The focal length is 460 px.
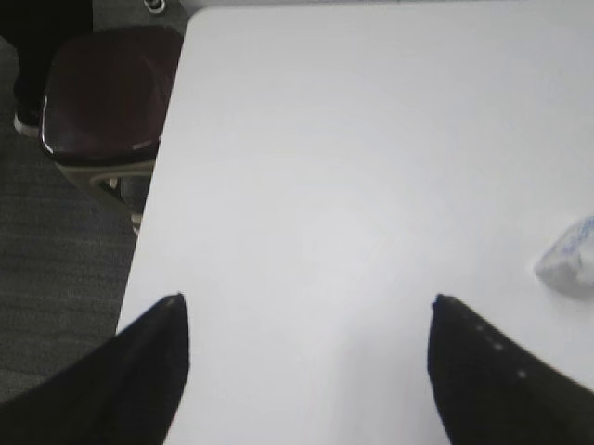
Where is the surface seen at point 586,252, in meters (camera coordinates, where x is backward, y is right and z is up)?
(-0.329, 0.206, -0.032)

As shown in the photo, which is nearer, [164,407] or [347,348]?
[164,407]

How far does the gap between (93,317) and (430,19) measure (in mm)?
1173

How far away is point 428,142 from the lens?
47.0 centimetres

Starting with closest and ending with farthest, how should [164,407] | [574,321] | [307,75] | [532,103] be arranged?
1. [164,407]
2. [574,321]
3. [532,103]
4. [307,75]

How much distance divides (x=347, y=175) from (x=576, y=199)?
21.5 centimetres

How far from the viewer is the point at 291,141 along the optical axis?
499 mm

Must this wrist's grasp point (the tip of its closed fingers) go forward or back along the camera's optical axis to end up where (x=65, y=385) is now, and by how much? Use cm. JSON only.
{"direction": "back", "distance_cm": 4.4}

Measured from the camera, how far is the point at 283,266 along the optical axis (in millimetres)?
460

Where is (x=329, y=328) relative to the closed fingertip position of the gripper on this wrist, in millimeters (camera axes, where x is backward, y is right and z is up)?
(-314, 29, -84)

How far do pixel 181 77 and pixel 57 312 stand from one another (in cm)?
103.6

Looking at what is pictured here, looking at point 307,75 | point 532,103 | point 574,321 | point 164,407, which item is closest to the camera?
point 164,407

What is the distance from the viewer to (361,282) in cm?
44.2

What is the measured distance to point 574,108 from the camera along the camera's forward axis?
1.486 feet

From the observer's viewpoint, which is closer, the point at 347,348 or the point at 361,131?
the point at 347,348

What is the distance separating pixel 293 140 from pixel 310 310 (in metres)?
0.183

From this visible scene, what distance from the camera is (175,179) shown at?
0.512 meters

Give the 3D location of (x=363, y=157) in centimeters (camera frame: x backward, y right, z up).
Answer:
(-47.9, 7.0, 5.3)

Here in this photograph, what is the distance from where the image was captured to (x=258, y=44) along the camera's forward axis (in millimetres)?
543

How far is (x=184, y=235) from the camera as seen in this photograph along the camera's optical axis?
0.491 meters

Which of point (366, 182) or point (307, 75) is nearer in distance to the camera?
point (366, 182)

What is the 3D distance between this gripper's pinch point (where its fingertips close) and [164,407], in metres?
0.039

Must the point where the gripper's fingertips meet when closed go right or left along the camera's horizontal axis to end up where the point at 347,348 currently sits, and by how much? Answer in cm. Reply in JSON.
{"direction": "right", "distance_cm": 4.5}

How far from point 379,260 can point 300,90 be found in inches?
8.29

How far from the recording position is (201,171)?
1.669 feet

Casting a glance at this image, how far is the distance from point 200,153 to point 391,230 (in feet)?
0.751

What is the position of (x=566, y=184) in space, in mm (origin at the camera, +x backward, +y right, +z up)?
(-435, 255, 22)
